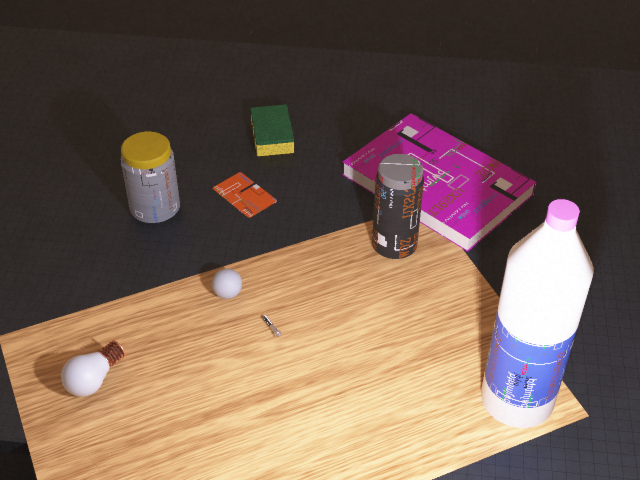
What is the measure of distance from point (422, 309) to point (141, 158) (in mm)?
424

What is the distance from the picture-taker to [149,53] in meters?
1.69

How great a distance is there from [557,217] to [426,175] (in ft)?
1.59

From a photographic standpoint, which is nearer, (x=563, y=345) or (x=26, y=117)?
(x=563, y=345)

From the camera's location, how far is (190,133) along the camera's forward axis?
1.53 m

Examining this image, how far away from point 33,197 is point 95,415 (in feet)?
1.34

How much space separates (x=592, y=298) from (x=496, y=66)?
52.7 centimetres

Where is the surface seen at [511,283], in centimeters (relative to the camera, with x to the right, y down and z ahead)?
(19.8, 4.5, 101.4)

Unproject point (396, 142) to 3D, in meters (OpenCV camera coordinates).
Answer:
(0.115, -0.147, 1.480)

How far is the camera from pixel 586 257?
3.270ft

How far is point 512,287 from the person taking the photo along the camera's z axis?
101.5cm

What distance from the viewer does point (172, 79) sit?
1.63m

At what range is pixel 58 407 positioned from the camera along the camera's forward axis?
1.17 m

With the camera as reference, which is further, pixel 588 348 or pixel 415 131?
pixel 415 131

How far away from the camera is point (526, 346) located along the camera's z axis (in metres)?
1.05

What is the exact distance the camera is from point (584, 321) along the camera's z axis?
4.157 feet

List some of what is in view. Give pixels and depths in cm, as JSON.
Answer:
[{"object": "book", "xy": [451, 180], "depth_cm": 142.0}, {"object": "jar", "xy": [397, 206], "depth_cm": 126.6}]

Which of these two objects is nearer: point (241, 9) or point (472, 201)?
point (472, 201)
